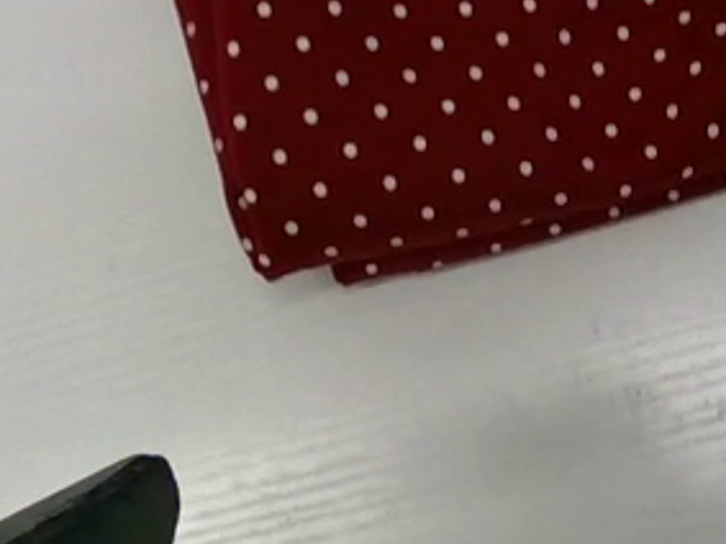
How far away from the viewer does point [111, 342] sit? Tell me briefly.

Looks like 12 inches.

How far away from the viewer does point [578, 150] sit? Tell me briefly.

Looks like 10 inches.

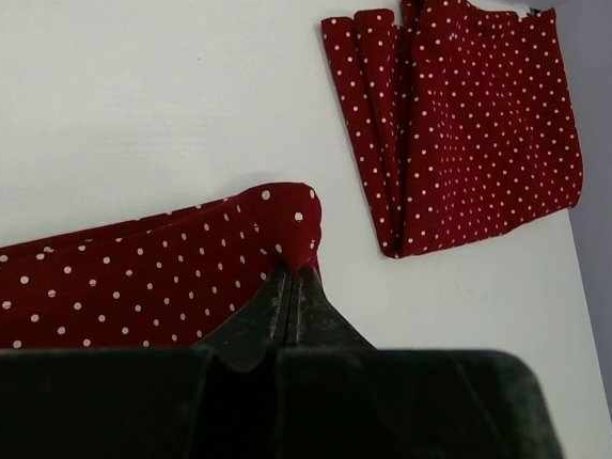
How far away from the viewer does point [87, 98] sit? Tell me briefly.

Looks like 8 inches.

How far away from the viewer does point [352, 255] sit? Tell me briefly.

Looks like 12 inches.

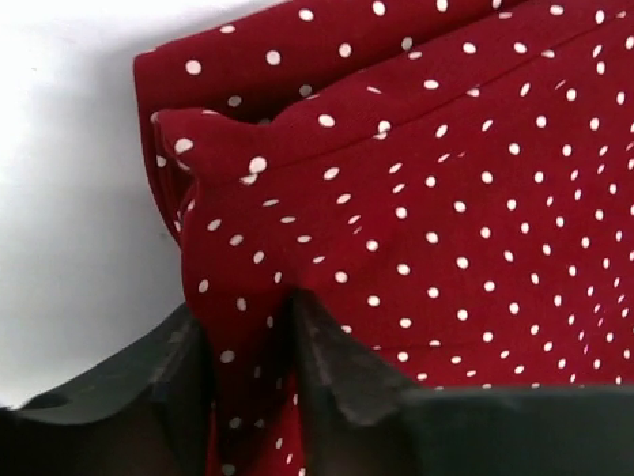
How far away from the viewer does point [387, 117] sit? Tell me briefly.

Looks like 5 inches.

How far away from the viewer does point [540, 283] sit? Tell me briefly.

Looks like 7 inches.

